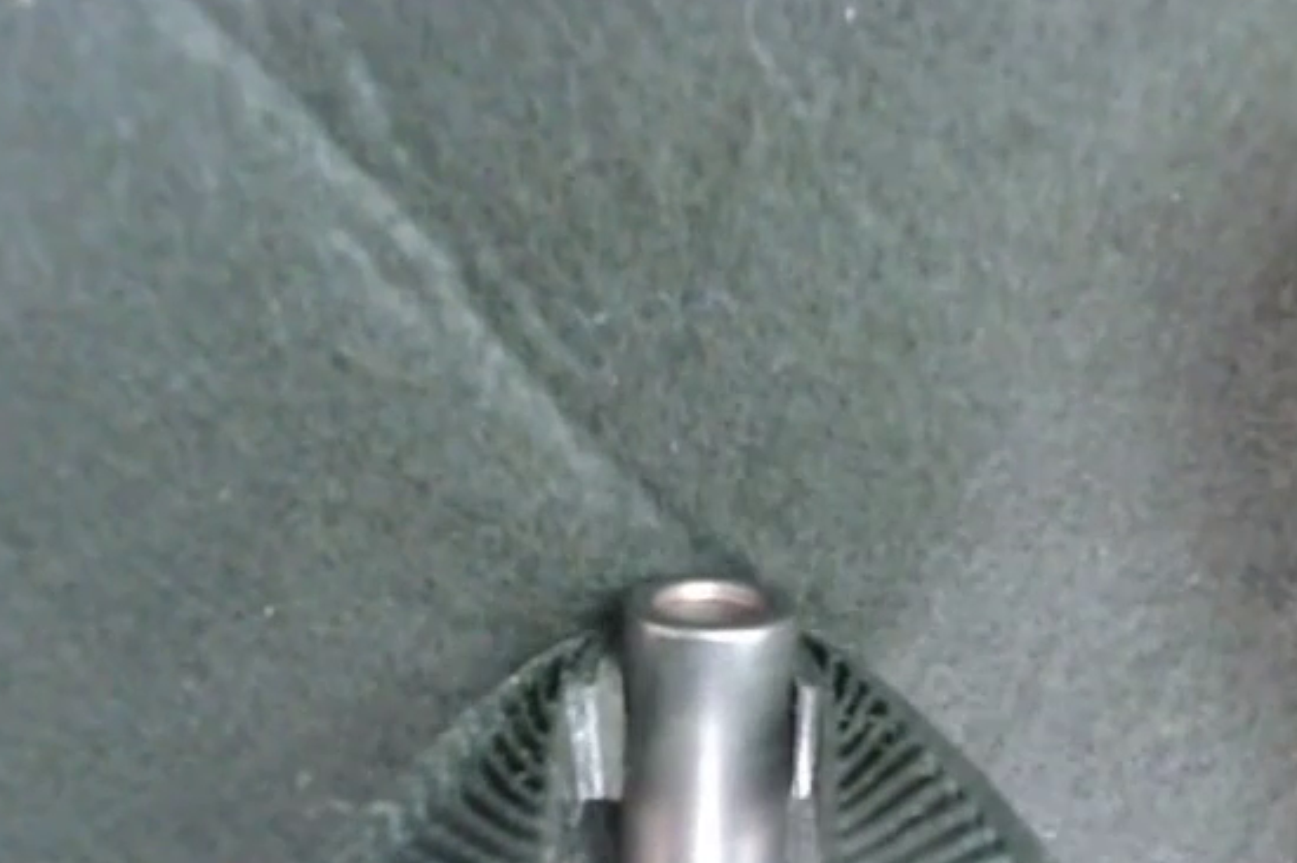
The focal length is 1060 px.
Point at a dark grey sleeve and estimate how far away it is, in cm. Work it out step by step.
Position in the image: (708, 755)
Edges: (626, 759), (793, 759)
Apparent span = 793 - 626 = 167 px
True span ≈ 2.0 cm
Distance from the camera = focal length × true span / apparent span = 1060 × 2.0 / 167 = 12.7 cm
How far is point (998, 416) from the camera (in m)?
0.147
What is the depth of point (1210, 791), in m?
0.170
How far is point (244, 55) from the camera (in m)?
0.118
